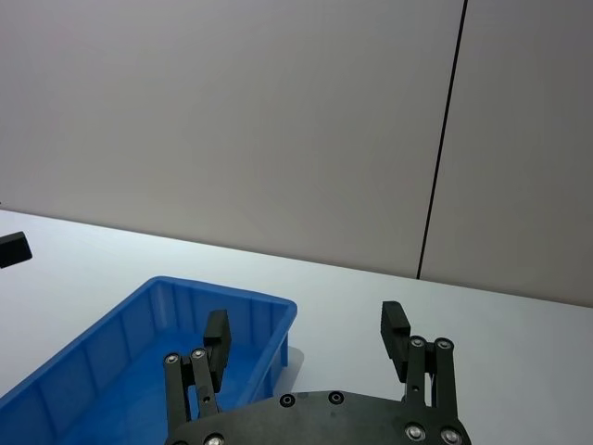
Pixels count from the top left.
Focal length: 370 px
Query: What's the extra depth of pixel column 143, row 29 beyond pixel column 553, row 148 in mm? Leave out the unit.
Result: 111
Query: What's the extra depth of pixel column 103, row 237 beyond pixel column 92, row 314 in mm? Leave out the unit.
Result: 199
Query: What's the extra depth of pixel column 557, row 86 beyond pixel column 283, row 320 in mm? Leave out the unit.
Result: 61
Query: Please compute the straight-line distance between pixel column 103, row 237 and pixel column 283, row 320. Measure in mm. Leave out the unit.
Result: 470
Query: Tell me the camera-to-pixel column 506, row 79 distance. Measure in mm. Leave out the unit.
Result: 436
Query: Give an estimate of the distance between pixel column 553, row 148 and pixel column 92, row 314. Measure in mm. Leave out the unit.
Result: 623
